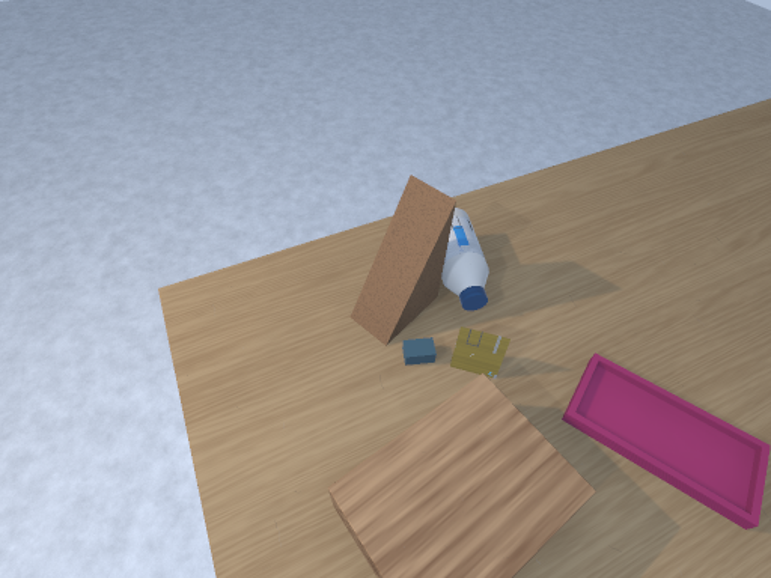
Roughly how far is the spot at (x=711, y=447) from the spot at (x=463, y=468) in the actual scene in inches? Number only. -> 10
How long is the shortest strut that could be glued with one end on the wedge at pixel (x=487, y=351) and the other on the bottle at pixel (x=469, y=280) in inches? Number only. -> 2
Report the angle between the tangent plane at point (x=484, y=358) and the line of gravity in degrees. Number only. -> 13
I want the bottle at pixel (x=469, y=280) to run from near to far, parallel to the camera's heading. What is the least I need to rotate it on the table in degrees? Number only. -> 10
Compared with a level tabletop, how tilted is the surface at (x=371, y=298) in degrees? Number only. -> 58
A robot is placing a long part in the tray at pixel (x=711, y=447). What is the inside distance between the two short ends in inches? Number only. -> 6
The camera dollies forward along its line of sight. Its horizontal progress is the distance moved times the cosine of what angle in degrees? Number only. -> 52
